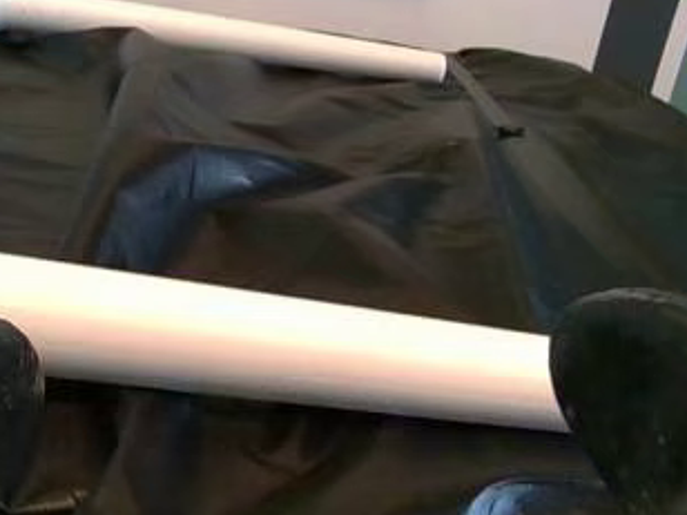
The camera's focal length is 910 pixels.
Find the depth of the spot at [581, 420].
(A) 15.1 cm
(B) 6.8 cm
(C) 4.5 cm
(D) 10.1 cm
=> D
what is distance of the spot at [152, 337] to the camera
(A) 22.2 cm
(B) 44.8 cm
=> A
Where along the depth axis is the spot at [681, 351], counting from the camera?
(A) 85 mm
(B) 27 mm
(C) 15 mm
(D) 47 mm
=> A
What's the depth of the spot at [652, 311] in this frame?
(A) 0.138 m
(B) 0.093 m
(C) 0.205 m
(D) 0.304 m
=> B
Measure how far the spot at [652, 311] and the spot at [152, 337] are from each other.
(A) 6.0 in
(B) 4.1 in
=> A
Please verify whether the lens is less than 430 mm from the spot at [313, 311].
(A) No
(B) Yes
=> B
